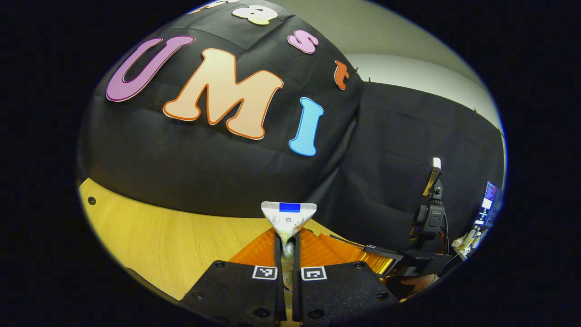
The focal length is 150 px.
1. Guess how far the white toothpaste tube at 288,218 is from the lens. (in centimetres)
12.6
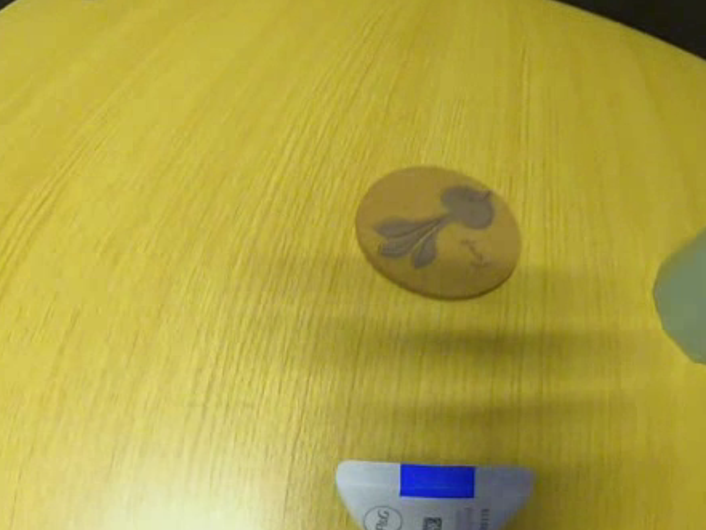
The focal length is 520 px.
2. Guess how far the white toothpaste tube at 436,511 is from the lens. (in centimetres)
11.9
